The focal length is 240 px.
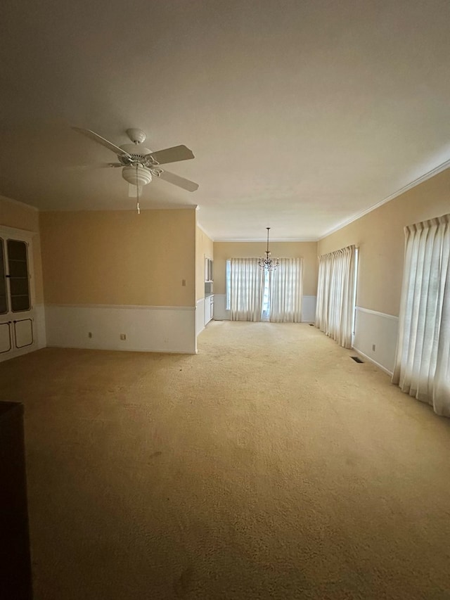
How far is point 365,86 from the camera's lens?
61.3 inches

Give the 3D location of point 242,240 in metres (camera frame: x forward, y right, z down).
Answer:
(7.62, 0.56, -1.86)

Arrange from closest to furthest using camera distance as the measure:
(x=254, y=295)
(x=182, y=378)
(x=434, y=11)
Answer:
(x=434, y=11), (x=182, y=378), (x=254, y=295)

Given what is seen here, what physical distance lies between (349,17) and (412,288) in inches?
111

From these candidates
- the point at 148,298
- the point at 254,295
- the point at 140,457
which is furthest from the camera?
the point at 254,295

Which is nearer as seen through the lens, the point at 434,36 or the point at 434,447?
the point at 434,36

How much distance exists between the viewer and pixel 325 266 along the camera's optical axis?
637 cm

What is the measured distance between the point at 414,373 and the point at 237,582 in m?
2.86

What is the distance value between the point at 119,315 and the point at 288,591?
4.28m

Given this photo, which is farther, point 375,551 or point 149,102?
point 149,102

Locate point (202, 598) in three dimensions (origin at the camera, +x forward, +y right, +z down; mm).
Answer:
(1061, -100, 1308)

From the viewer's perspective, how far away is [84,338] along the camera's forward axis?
469 centimetres

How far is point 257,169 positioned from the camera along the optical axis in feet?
9.00

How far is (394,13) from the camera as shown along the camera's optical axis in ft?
3.74

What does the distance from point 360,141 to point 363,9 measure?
1167 millimetres

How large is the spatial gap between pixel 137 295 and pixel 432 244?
14.3ft

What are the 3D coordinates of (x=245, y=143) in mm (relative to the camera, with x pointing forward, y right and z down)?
(2219, 190, -1429)

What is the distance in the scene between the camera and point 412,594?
3.57ft

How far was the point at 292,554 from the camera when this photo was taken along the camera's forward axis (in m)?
1.24

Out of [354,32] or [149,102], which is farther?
[149,102]

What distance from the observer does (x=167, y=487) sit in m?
1.63

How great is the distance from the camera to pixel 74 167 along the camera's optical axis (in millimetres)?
2727

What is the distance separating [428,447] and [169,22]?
3398 millimetres
